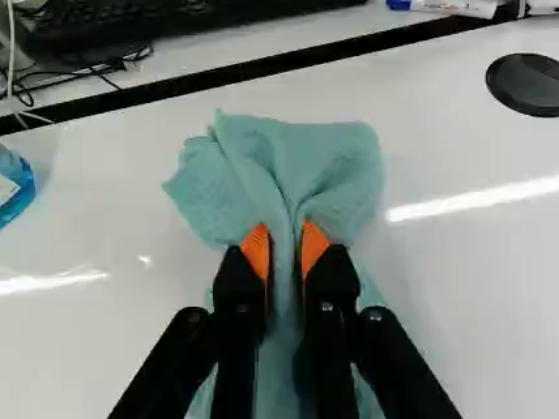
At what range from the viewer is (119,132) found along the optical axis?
1.117 ft

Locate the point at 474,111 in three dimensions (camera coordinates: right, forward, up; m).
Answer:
(0.192, 0.297, 0.097)

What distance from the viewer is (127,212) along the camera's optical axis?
11.71 inches

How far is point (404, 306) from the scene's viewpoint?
0.24 m

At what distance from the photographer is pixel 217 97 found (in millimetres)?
346

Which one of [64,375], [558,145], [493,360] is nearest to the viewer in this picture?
[493,360]

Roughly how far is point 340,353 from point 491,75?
0.34m

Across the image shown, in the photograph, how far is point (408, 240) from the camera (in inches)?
10.04

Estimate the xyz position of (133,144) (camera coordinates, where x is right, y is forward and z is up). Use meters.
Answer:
(-0.156, 0.331, 0.071)

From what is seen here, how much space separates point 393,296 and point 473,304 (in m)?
0.06

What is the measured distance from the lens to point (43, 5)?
16.06 inches

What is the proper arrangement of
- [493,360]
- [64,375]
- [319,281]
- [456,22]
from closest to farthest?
[319,281] < [493,360] < [64,375] < [456,22]

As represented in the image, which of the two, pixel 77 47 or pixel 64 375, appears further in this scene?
pixel 77 47

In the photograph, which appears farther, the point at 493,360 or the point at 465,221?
the point at 465,221

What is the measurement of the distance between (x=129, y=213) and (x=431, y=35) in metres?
0.39

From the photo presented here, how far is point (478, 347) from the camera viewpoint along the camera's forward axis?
21.9cm

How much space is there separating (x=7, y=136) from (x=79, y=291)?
234mm

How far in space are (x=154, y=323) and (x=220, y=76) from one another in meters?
0.27

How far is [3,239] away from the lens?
11.85 inches

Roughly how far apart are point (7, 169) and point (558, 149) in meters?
0.50

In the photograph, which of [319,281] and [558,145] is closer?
[319,281]

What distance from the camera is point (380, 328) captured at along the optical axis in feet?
0.40

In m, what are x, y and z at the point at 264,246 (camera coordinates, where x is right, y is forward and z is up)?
(-0.007, 0.152, -0.017)
